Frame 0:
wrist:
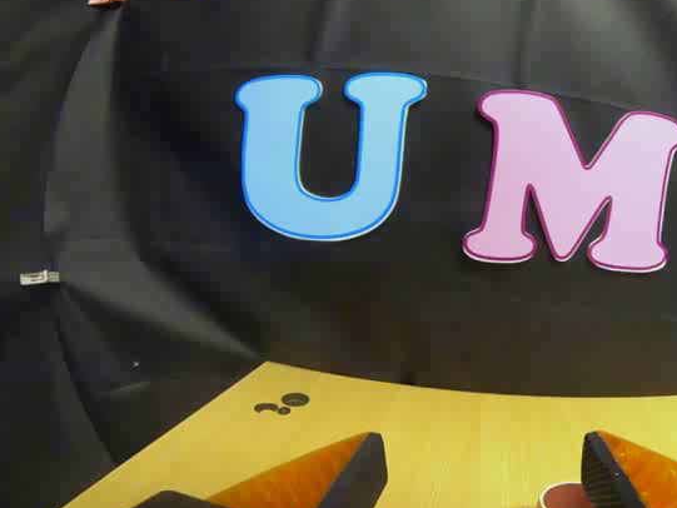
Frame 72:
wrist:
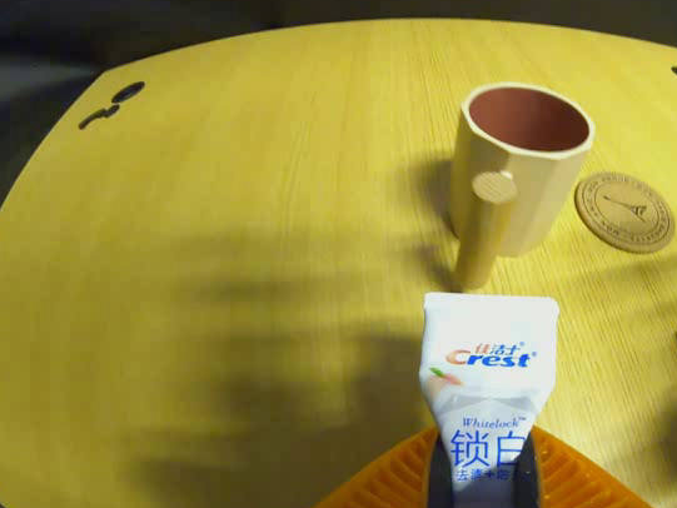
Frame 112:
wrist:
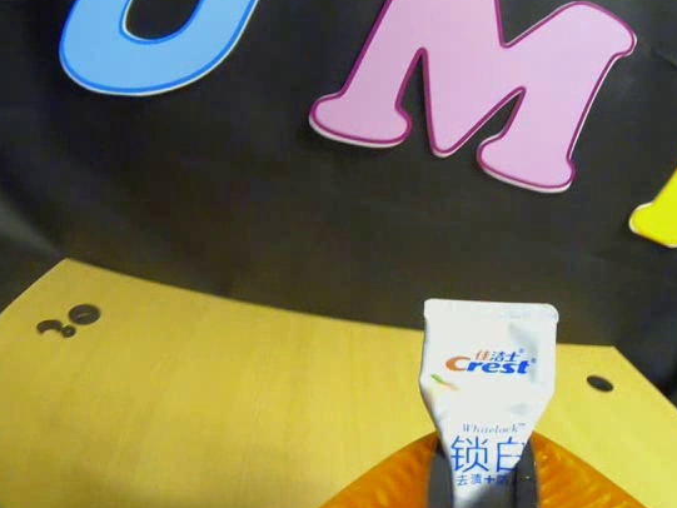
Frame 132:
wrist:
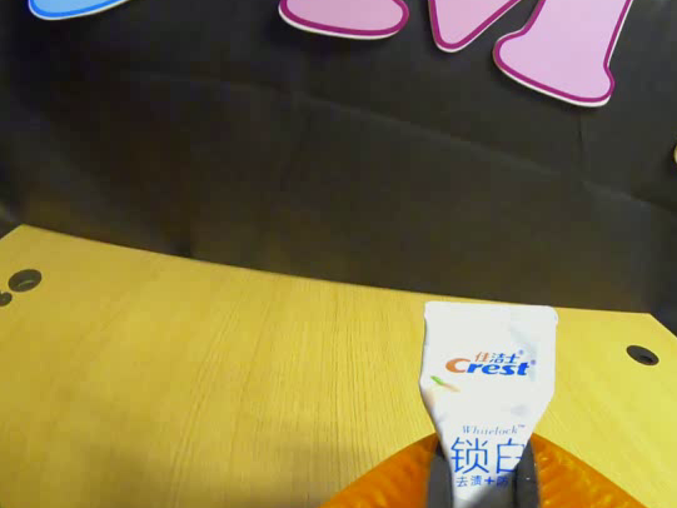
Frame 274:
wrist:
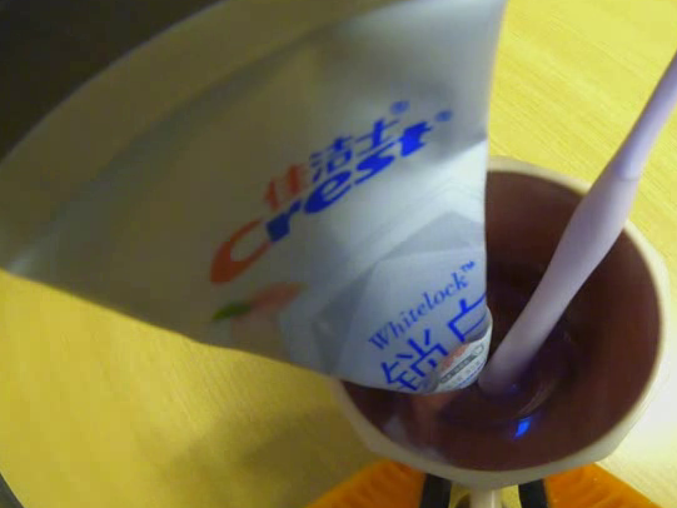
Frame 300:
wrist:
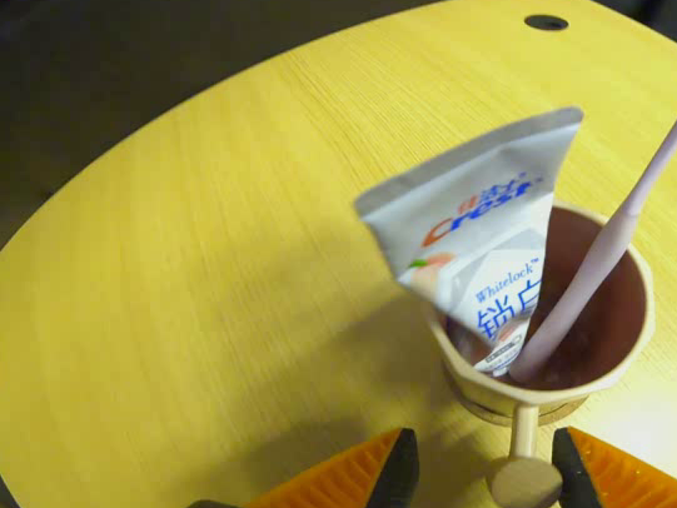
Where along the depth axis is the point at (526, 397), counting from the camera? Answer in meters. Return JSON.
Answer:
{"value_m": 0.106}
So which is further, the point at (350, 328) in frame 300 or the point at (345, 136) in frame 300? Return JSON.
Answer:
{"value": "point at (345, 136) in frame 300"}
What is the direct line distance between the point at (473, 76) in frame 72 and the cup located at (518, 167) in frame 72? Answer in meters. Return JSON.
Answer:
{"value_m": 0.277}
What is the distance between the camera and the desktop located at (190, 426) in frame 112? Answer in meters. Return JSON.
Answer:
{"value_m": 0.390}
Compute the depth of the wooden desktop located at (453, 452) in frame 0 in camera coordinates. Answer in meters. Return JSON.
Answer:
{"value_m": 0.524}
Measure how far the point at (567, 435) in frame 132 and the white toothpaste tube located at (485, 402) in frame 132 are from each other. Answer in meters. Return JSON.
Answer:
{"value_m": 0.276}
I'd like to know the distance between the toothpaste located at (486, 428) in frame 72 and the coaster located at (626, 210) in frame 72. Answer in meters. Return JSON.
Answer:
{"value_m": 0.259}
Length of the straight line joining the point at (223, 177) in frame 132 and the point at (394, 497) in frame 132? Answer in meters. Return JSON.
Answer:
{"value_m": 0.400}
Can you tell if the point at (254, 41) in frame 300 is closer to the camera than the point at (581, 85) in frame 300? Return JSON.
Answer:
{"value": false}
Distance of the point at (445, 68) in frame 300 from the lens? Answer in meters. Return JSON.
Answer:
{"value_m": 0.351}
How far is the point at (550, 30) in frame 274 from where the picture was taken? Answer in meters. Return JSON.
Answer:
{"value_m": 0.244}
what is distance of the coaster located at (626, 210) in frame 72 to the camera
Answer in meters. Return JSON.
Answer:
{"value_m": 0.260}
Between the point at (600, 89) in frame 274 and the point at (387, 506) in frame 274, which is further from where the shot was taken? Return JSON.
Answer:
{"value": "point at (600, 89) in frame 274"}
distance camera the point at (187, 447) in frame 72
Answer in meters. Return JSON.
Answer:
{"value_m": 0.220}
